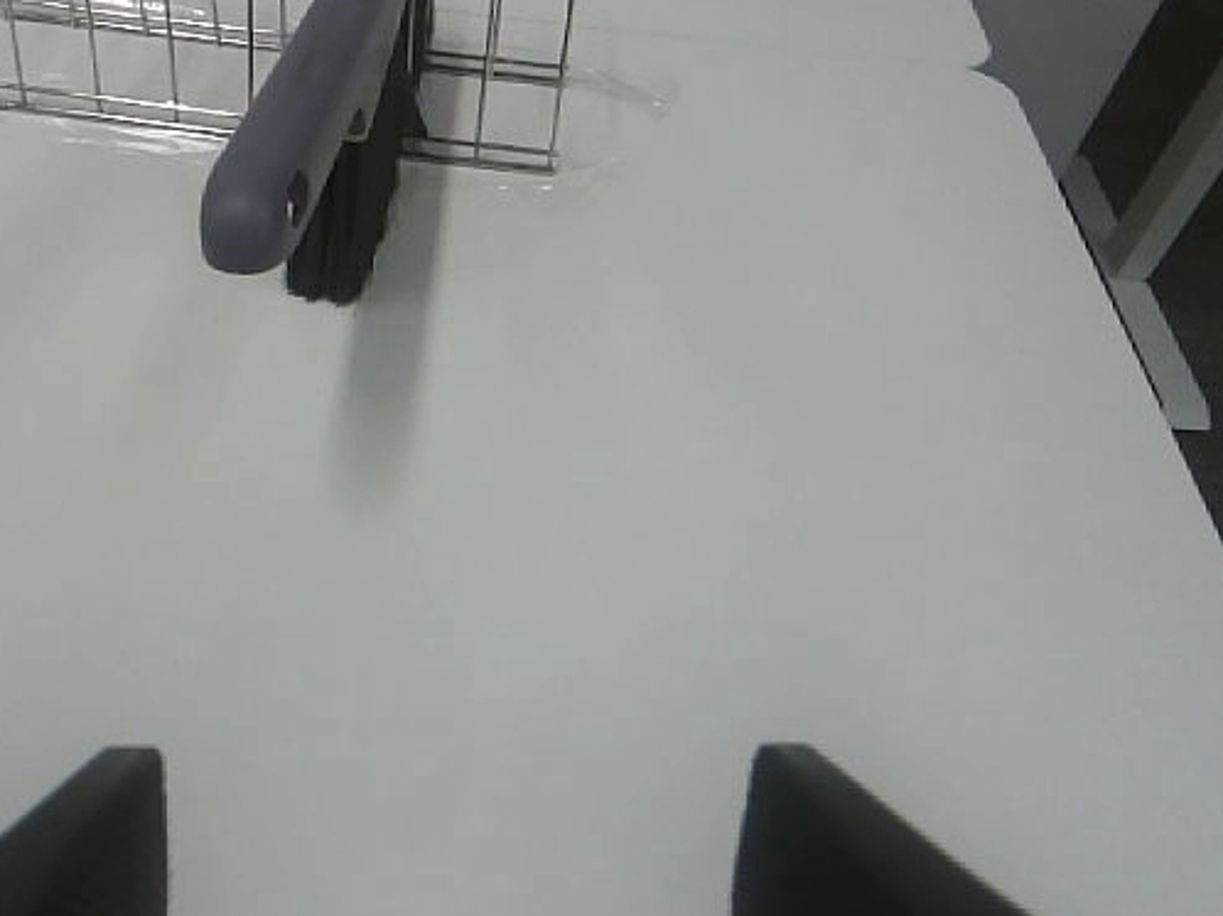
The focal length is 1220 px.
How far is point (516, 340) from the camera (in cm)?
52.3
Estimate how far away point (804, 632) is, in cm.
43.5
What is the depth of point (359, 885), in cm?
36.2
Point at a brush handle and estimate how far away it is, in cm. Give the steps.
Pixel: (320, 92)
Opposite edges: (262, 90), (344, 139)
Span in the image = √((344 - 262)² + (139 - 90)²) = 96 px
Physical span ≈ 3.3 cm
Distance = focal length · physical span / span in the image = 1220 · 3.3 / 96 = 41.9 cm
